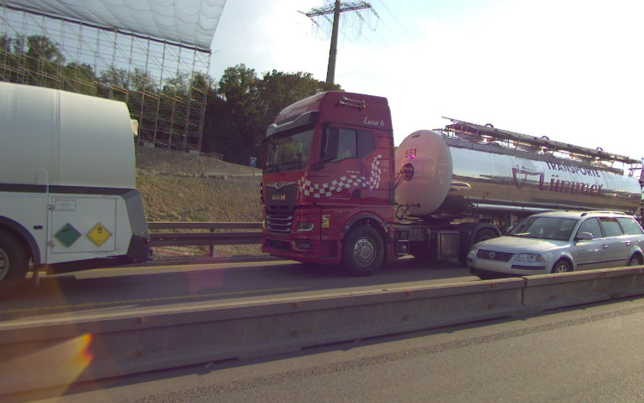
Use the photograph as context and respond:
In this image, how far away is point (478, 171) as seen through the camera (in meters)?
11.8

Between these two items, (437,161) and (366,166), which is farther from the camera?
(437,161)

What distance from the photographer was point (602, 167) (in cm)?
1568

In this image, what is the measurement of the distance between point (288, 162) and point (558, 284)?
5.29m

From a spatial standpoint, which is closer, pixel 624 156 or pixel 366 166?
pixel 366 166

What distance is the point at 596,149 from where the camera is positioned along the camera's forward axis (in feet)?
49.8

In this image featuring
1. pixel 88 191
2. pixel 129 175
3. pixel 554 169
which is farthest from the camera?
pixel 554 169

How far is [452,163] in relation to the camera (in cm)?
1139

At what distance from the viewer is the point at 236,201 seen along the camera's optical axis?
68168 millimetres

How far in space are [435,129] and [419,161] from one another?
975mm

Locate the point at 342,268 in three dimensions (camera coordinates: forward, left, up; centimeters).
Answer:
(982, -44, -138)

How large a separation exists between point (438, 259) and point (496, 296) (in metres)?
5.97

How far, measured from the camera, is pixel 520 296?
6643mm

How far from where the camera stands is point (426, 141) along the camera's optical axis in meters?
11.6

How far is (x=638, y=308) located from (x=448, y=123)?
6.38 metres

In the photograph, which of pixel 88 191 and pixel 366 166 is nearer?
pixel 88 191

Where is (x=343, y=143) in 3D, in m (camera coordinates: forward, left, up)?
(9.90, -0.47, 1.20)

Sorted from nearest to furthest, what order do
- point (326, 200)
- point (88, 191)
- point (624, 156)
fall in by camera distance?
point (88, 191) → point (326, 200) → point (624, 156)

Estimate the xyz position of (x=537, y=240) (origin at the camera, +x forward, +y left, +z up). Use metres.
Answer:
(8.42, -3.97, -0.70)

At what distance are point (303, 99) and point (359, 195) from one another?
229cm

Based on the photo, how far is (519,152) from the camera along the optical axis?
44.8 feet

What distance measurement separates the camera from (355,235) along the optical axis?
9.61 meters

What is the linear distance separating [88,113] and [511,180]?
10.4 metres
